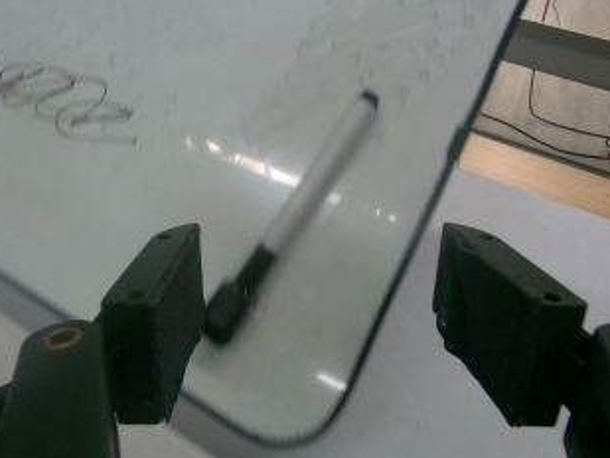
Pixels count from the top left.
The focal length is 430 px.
Question: What's the camera's distance to the marker @ 299,216 (cm)?
Answer: 18.2 cm

Question: Compute the depth of point 259,174 in camera coordinates. (in cm)
Answer: 18.9 cm

Question: What's the camera's distance to point 299,338 (cm)?
Answer: 17.5 cm

Question: Next: point 310,174 or point 520,123, which is closer to the camera?
Answer: Point 310,174

Question: Could you work out the distance between the marker @ 299,216 and point 202,85 (cm)?
Answer: 8.0 cm

Question: Checking: how far is point 259,174 from point 299,338 (cm)?
Answer: 7.2 cm

Question: Find the distance between point 202,85 and the camera. (in cm)
Answer: 20.1 cm

Question: What's the camera depth reading for point 194,66 (cm)?
Answer: 20.4 cm

